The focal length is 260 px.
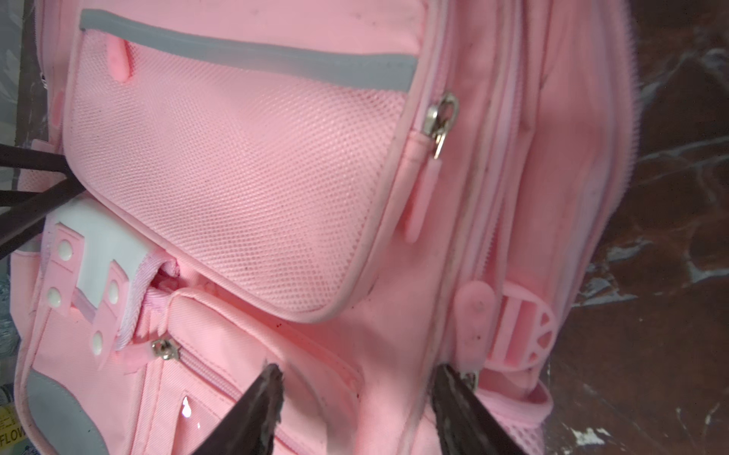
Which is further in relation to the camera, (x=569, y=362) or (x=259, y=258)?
(x=569, y=362)

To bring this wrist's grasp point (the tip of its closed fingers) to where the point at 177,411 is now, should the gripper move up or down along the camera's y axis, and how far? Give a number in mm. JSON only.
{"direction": "down", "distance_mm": 43}

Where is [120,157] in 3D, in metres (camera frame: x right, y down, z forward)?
(-0.130, -0.037, 0.140)

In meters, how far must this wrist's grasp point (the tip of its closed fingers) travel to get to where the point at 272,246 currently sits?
0.056

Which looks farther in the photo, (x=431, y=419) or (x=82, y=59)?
(x=82, y=59)

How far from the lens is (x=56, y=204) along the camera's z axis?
15.5cm

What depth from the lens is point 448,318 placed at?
9.2cm

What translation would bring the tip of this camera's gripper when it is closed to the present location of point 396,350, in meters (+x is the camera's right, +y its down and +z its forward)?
(0.015, -0.007, 0.003)

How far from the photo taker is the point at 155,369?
0.142 m

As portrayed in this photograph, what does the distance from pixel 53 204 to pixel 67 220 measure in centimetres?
1.0

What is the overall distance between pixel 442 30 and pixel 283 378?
120 mm

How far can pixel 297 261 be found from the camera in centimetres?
9.6

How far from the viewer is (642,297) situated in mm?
126

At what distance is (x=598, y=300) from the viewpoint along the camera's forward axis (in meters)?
0.132

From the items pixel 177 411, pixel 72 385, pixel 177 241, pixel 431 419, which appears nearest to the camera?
pixel 431 419

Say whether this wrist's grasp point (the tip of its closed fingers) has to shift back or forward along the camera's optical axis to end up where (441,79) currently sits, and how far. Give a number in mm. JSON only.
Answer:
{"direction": "back", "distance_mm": 21}

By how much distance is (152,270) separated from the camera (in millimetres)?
138

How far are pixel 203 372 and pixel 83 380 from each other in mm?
129

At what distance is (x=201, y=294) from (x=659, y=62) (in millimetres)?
245

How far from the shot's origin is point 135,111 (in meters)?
0.135

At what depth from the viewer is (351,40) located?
8.0 cm

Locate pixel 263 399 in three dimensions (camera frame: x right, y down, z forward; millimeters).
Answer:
(-27, 47, 76)

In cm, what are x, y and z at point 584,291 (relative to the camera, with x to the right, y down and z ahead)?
(12.0, 3.0, 13.4)

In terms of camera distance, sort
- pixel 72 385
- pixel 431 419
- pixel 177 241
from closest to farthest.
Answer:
pixel 431 419, pixel 177 241, pixel 72 385

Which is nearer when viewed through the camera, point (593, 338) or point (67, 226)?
point (593, 338)

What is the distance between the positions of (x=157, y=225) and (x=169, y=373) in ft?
0.246

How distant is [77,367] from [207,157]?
188mm
